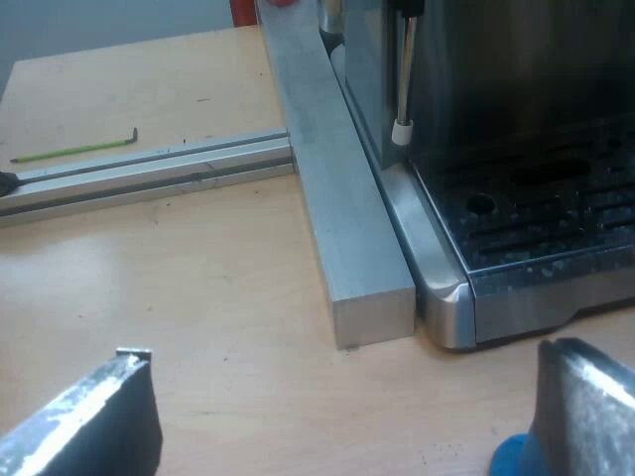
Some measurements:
Query: Range to the green hex key (mm)? No need to be exact.
Result: 550 millimeters, roughly.
Query: What's the camera's distance to the spot at column 154, row 242 (mm)? No need to be exact.
Result: Roughly 467 millimeters from the viewpoint.
Query: How far does the spot at column 115, row 302 lie from the point of view of this shot (mm)? No need to be exact.
Result: Maybe 428 millimeters.
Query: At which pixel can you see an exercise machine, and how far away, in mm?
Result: The camera can't see the exercise machine from here.
Query: how far away is the espresso machine near column 516, row 149 from the camera in this shot
Report lengths in mm. No need to be exact.
Result: Looks like 422 millimeters.
Query: The thick aluminium bar near column 337, row 188 is how far from the camera (mm)? No need to be exact.
Result: Estimated at 422 millimeters.
